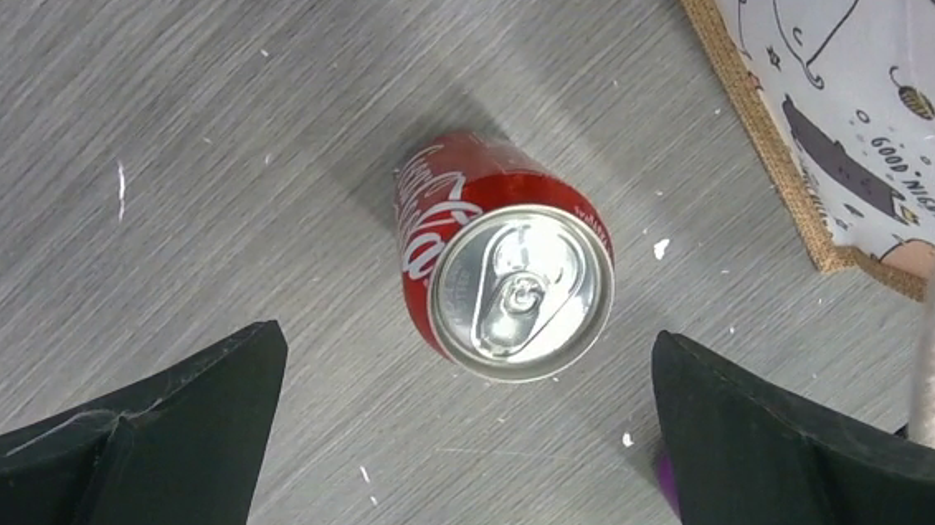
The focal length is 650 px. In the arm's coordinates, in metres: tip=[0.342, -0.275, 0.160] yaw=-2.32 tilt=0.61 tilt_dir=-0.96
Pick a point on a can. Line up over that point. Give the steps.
Can: pixel (506, 255)
Going straight down, the gripper lands at: (451, 290)
Error right in the image ≈ 0.015 m
Error up in the image ≈ 0.010 m
Image right, in the arm's axes = (cos(yaw), sin(yaw)) = (cos(-2.32), sin(-2.32)) = (-0.681, -0.732)
Image up, in the arm's axes = (-sin(yaw), cos(yaw)) = (0.732, -0.681)
Move = error right × image right + error up × image up = 0.015 × (-0.681, -0.732) + 0.010 × (0.732, -0.681) = (-0.003, -0.018) m
New position = tip + move = (0.342, -0.275) + (-0.003, -0.018) = (0.339, -0.293) m
Length of the move = √((-0.003)² + (-0.018)²) = 0.018 m
Lined up already (within 0.02 m)? 0.018 < 0.02, so yes
